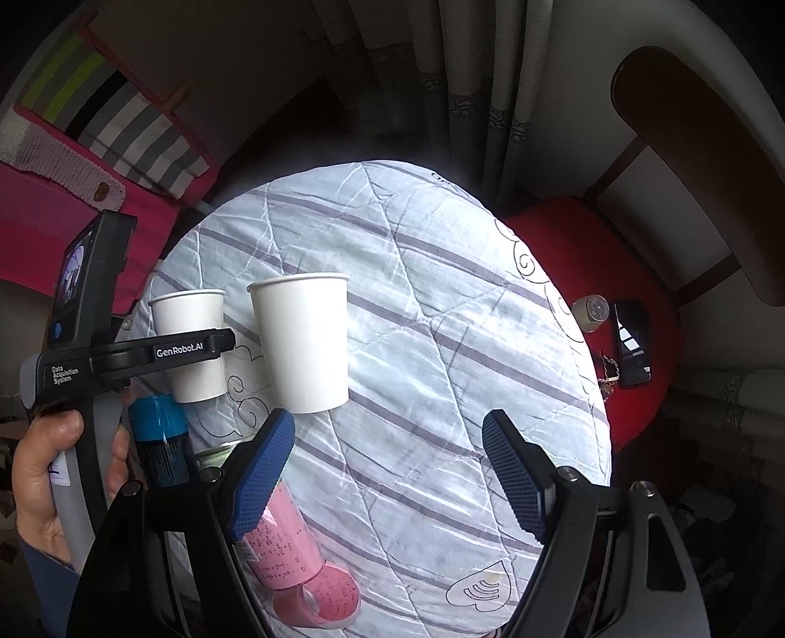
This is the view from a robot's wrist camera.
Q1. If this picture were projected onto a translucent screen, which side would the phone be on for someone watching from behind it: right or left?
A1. Left

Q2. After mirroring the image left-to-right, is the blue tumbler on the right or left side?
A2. Right

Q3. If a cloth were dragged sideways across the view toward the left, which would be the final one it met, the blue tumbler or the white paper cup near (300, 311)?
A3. The blue tumbler

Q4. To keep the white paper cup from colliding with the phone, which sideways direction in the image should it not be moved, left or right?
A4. Right

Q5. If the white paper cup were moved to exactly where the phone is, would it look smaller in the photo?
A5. Yes

